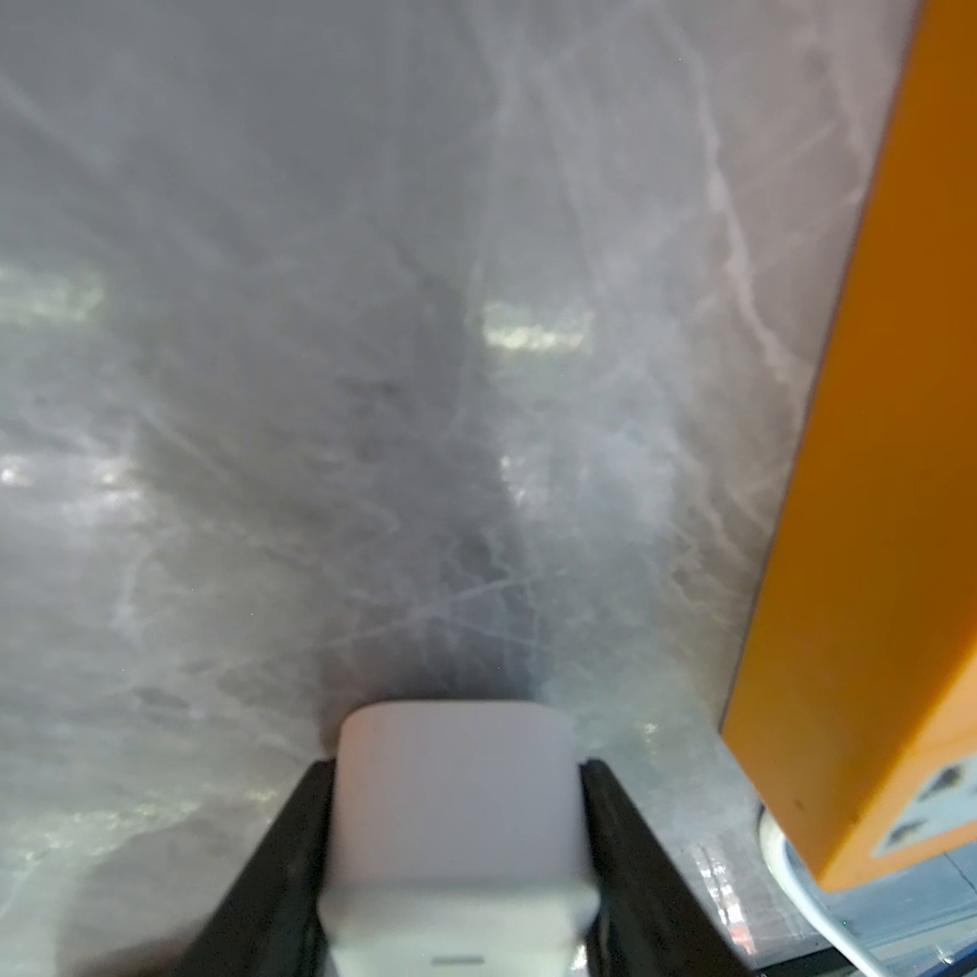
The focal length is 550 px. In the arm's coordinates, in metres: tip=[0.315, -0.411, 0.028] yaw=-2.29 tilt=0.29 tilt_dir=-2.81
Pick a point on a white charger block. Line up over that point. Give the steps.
White charger block: pixel (459, 887)
Where the gripper would land: (462, 790)
Error right in the picture ≈ -0.005 m
Error up in the picture ≈ 0.013 m, after correcting for the viewing angle (in raw pixels, the point is below the landing spot)
Picture right, in the arm's axes = (cos(yaw), sin(yaw)) = (cos(-2.29), sin(-2.29)) = (-0.659, -0.752)
Picture up, in the arm's axes = (-sin(yaw), cos(yaw)) = (0.752, -0.659)
Move = error right · picture right + error up · picture up = -0.005 · (-0.659, -0.752) + 0.013 · (0.752, -0.659) = (0.013, -0.005) m
New position = tip + move = (0.315, -0.411) + (0.013, -0.005) = (0.328, -0.416) m
Distance to move = √(0.013² + (-0.005)²) = 0.014 m
Lined up to begin with (within 0.02 m)? 0.014 < 0.02, so yes
